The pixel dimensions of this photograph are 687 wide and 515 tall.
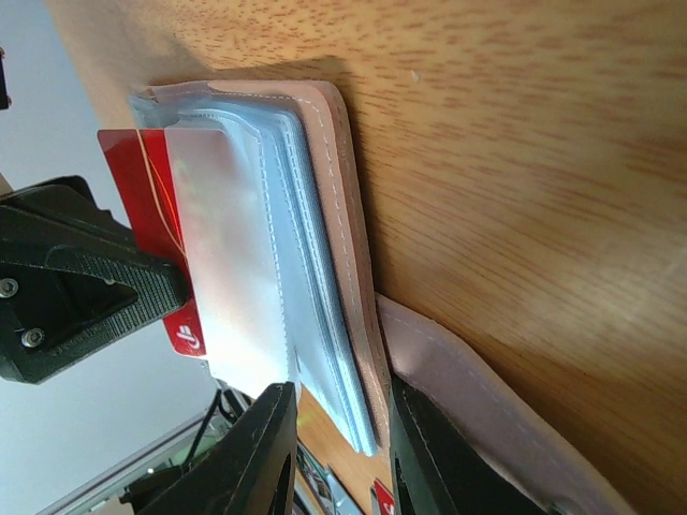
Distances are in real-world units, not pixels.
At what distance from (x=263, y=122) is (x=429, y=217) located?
0.117 feet

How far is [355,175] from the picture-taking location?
0.070m

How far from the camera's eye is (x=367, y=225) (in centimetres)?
7.9

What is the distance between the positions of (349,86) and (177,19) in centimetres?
7.7

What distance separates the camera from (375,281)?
0.281 ft

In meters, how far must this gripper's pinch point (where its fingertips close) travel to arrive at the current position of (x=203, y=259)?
0.060

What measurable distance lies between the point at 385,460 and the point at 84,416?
71.9 cm

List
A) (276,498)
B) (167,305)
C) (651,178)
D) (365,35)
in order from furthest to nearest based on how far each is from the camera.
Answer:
(167,305)
(276,498)
(365,35)
(651,178)

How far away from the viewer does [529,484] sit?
0.064m

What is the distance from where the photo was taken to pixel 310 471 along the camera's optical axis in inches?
10.74

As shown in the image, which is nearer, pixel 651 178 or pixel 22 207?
pixel 651 178

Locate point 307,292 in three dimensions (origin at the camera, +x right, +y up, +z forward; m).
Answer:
(-0.007, -0.008, 0.091)

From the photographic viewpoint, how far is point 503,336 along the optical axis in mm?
60

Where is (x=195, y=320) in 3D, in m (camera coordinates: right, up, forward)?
(-0.049, -0.023, 0.144)

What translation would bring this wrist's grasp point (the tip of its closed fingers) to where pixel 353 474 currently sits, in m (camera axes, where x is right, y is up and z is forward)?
(0.005, -0.062, 0.086)

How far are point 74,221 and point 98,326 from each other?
39 millimetres

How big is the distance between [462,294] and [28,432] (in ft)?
2.615

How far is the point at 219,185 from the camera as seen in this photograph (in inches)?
4.10

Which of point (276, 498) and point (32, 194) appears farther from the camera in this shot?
point (32, 194)

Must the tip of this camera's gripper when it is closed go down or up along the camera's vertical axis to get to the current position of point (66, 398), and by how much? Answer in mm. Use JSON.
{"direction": "down", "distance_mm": 189}

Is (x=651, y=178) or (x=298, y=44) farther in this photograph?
(x=298, y=44)

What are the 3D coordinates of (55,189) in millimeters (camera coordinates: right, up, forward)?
(-114, 26, 167)

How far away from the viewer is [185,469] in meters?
0.449

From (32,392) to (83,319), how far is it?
1.968 feet

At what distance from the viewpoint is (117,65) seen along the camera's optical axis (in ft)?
0.717

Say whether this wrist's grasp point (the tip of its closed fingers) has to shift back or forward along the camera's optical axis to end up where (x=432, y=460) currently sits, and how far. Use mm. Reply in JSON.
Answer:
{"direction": "back", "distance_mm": 34}

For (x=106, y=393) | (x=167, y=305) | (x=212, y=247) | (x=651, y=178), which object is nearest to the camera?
(x=651, y=178)
